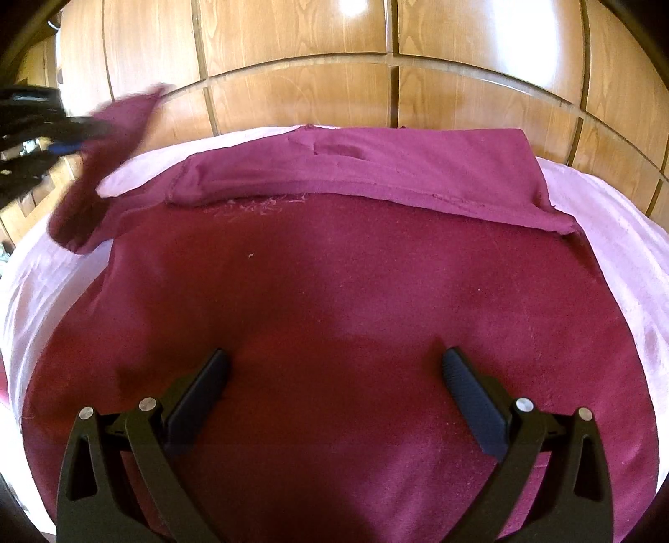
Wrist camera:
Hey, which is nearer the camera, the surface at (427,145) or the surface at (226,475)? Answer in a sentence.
Between the surface at (427,145) and the surface at (226,475), the lens is nearest to the surface at (226,475).
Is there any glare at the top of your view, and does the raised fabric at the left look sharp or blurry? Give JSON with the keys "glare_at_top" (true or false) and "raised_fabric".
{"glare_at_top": true, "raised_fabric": "blurry"}
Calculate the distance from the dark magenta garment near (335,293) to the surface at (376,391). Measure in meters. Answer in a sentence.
The actual distance between the dark magenta garment near (335,293) and the surface at (376,391) is close to 0.057 metres.
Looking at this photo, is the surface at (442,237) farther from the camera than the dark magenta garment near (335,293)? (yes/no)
yes
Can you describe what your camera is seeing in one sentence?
A dark magenta piece of fabric, possibly a garment, lies partly folded over on a pale pink cloth in front of a glossy wooden panel, with my open gripper fingers in the foreground and another dark gripper holding up part of the fabric at the left.
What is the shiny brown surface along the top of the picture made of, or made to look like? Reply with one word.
Wood
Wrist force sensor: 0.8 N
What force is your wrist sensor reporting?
It reads 0.8 N.
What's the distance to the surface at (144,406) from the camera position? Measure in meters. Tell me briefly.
The surface at (144,406) is at a depth of 0.061 metres.
